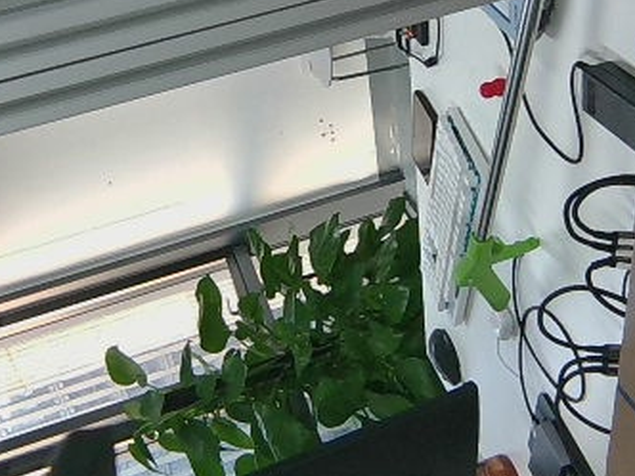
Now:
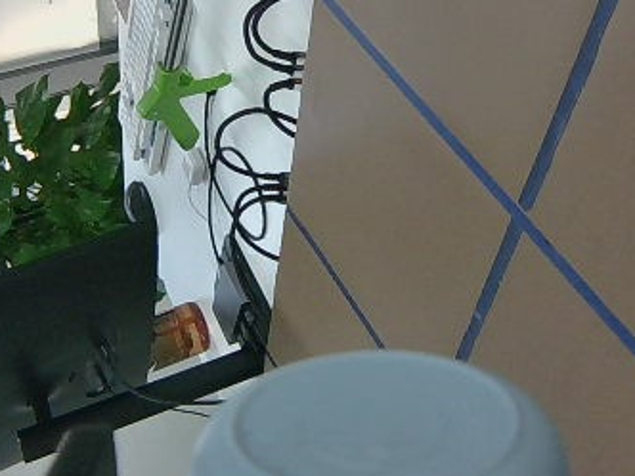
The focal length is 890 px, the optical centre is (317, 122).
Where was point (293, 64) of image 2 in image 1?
[615, 243]
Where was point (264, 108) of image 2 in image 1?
[587, 285]
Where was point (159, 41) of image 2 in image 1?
[465, 205]
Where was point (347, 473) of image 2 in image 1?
out of view
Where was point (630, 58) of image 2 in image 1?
out of view
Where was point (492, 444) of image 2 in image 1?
out of view
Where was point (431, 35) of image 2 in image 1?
out of view
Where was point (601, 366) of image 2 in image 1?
out of view
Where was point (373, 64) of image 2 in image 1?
out of view
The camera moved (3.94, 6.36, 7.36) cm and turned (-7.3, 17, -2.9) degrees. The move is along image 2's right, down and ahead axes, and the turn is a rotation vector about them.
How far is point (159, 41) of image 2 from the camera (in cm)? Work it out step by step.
Match in image 1: (465, 205)
Lens distortion: small
Without the rotation = (465, 205) rotated by (7.3, -17, 2.9) degrees = (197, 91)
Shift in y = 91 - 41 = 50 px
Pixels from centre = 91 - 122 = -31 px
Depth = (focal length * move down - pixels from centre * move ahead) / shift = (890 * 6.36 - (-31) * 7.36) / 50 = (5660.4 - (-228.16)) / 50 = 5888.56 / 50 = 117.8 cm
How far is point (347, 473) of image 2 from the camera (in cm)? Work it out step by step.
Match in image 1: out of view, so can't triangulate
Depth ≈ 12.8 cm
